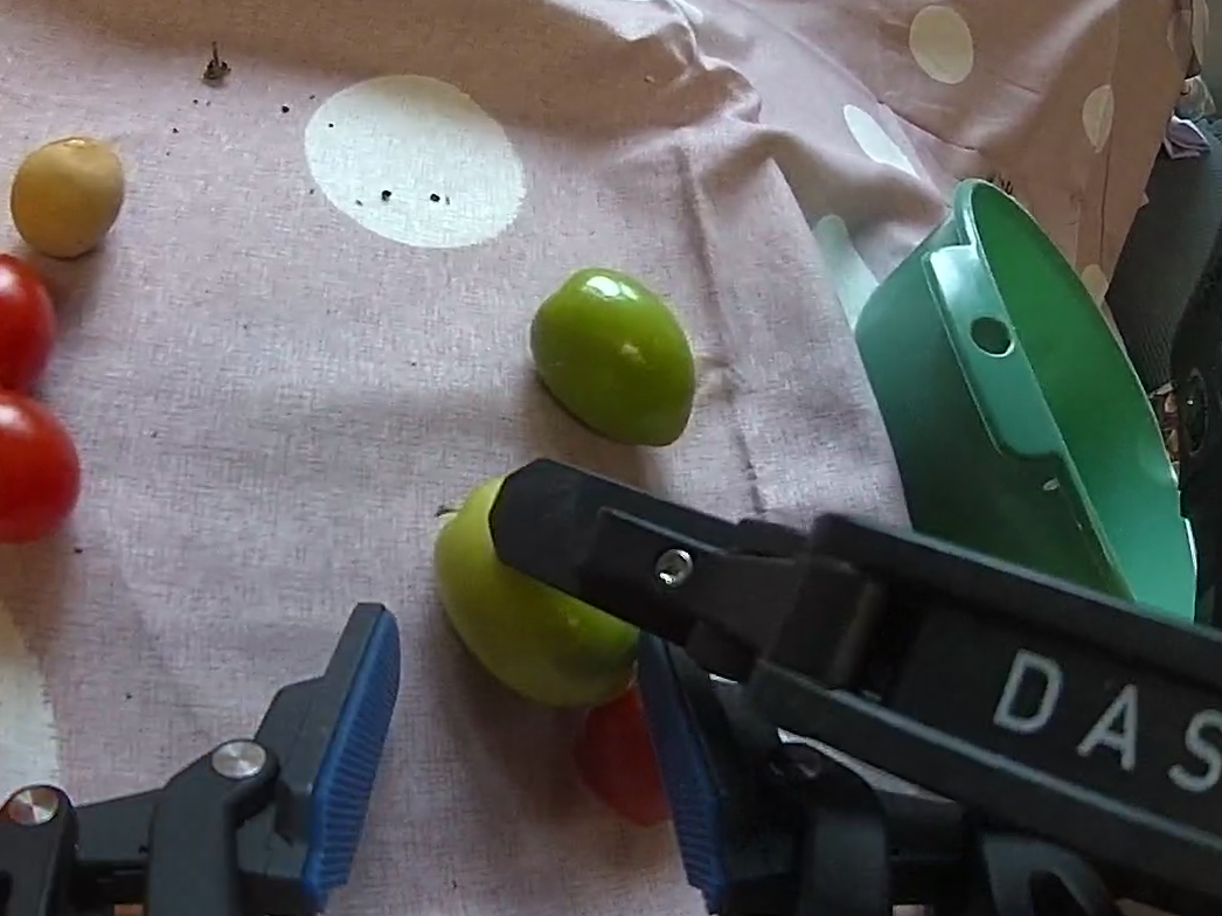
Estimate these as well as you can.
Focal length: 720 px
[request] If the camera wanted to lean toward the small yellow fruit at pixel (68,189), which way would it lean, right or left?
[reply] left
[request] Suppose each object is pasted where the other one was. Is the small yellow fruit at pixel (68,189) now to the left or right of the green fruit at pixel (613,359)?
[reply] right
[request] If the robot must leave behind whichever item appears nearer the bottom of the photo, which of the green fruit at pixel (613,359) or the small yellow fruit at pixel (68,189) does it take?
[reply] the small yellow fruit
